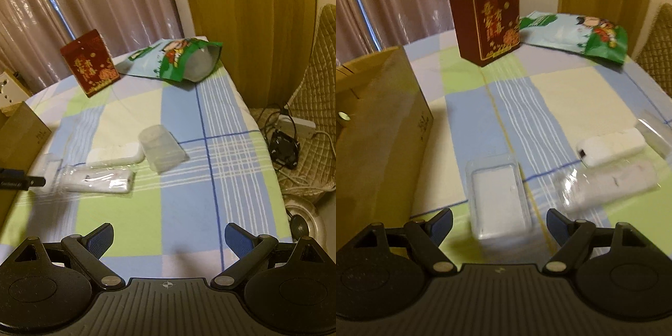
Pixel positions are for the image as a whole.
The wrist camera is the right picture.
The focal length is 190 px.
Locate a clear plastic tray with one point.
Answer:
(499, 199)

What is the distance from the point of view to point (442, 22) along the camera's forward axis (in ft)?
3.286

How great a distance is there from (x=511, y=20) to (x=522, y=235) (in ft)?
1.139

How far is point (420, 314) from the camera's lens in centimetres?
3.7

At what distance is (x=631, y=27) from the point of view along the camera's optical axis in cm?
54.9

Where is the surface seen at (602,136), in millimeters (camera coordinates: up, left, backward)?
(41, -130, -227)

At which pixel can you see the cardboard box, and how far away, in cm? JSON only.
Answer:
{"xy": [361, 145], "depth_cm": 11.6}

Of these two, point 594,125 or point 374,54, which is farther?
point 594,125

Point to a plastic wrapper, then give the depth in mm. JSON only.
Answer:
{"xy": [612, 184], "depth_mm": 197}

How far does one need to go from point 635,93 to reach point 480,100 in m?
0.292

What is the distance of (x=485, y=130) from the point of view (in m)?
0.252

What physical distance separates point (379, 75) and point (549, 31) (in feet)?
1.179

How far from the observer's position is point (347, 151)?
10.0cm

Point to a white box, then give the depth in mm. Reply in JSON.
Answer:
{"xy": [609, 150], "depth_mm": 218}

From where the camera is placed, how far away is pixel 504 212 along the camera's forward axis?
204 millimetres

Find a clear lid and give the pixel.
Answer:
(656, 134)

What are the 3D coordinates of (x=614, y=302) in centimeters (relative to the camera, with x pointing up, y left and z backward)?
(-3.9, -3.2, -3.9)

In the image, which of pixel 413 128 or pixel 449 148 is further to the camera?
pixel 449 148

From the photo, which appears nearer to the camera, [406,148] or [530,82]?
[406,148]

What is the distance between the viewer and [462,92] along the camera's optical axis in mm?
286

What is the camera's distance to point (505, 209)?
20.5 centimetres

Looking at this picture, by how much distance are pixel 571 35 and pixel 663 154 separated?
290 mm
